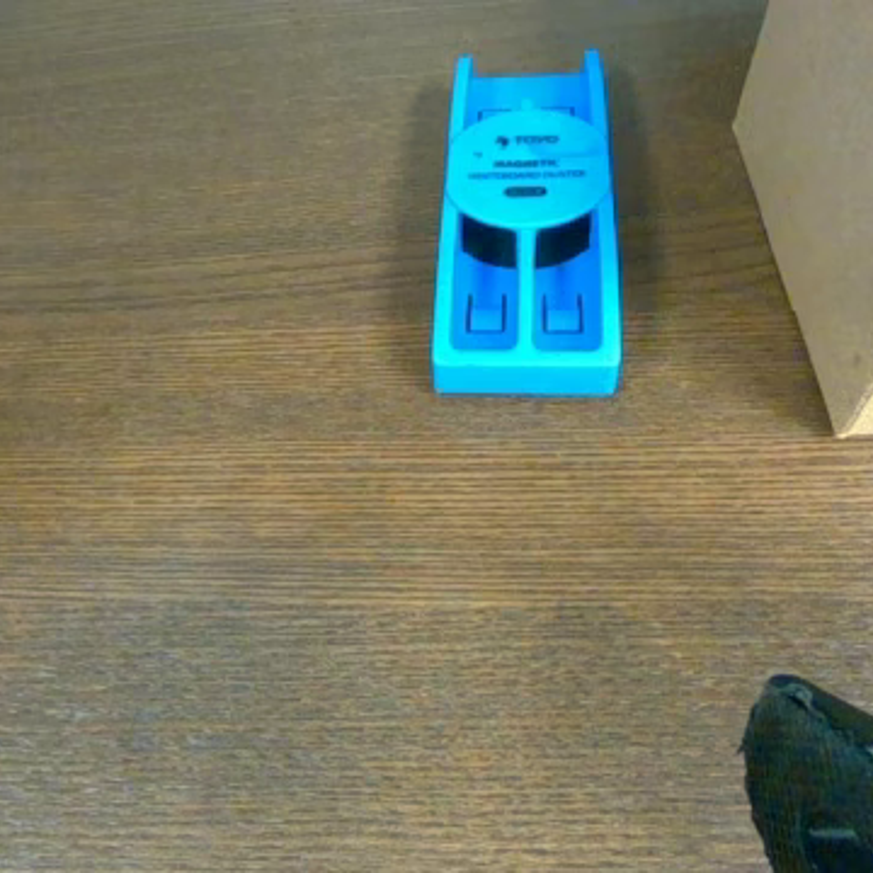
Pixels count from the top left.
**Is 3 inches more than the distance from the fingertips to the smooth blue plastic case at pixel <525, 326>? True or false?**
False.

